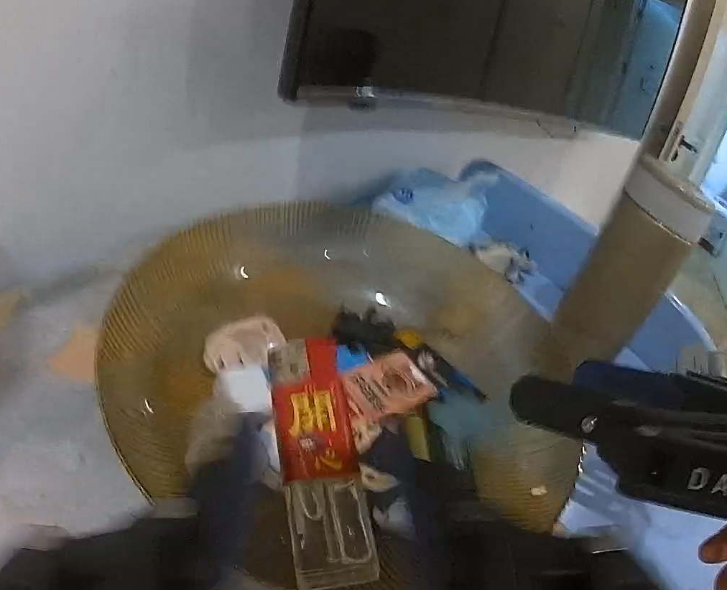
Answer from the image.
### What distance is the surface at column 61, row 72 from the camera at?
approx. 21.1 centimetres

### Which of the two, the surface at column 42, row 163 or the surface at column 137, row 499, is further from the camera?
the surface at column 42, row 163

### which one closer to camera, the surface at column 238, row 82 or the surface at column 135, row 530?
the surface at column 135, row 530

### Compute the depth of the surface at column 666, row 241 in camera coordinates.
approx. 24.7 centimetres

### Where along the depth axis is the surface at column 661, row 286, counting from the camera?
approx. 26.8 centimetres

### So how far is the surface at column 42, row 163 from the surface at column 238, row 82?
approx. 16.3 centimetres

